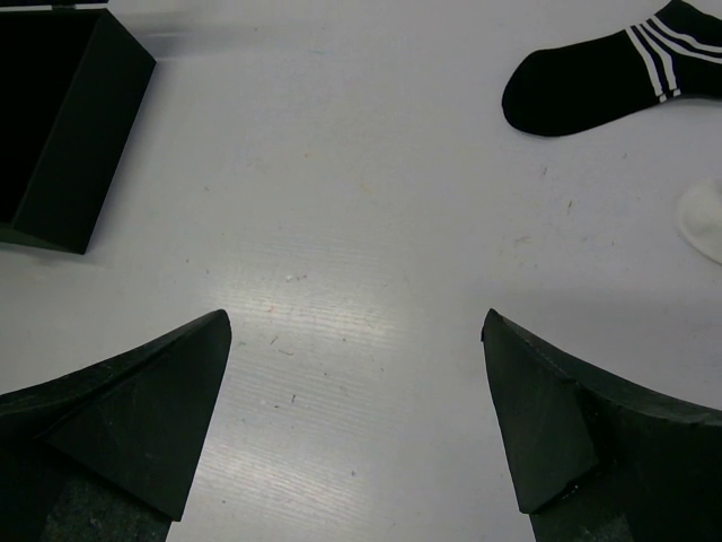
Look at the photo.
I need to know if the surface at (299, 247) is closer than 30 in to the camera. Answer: yes
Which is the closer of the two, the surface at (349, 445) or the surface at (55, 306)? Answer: the surface at (349, 445)
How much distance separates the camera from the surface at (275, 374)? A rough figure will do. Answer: approximately 15 in
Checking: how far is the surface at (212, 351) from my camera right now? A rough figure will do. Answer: approximately 5 in
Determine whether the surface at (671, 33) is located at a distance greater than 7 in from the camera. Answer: yes
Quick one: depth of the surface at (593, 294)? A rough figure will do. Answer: approximately 13 in
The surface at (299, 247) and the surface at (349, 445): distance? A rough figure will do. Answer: approximately 7 in
